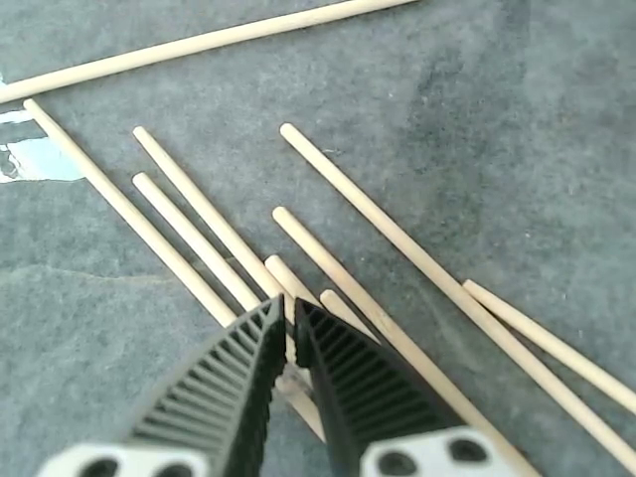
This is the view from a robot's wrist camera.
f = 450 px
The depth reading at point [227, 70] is seventeen centimetres.
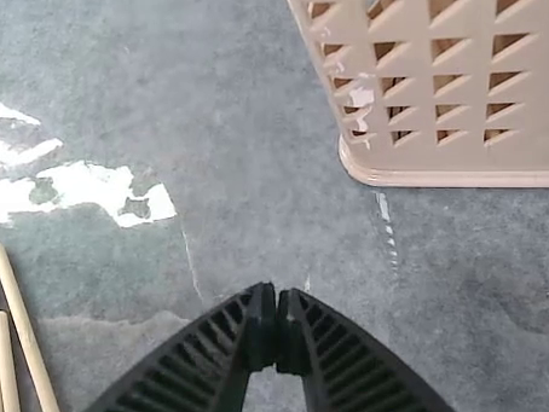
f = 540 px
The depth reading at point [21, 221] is twenty-seven centimetres.
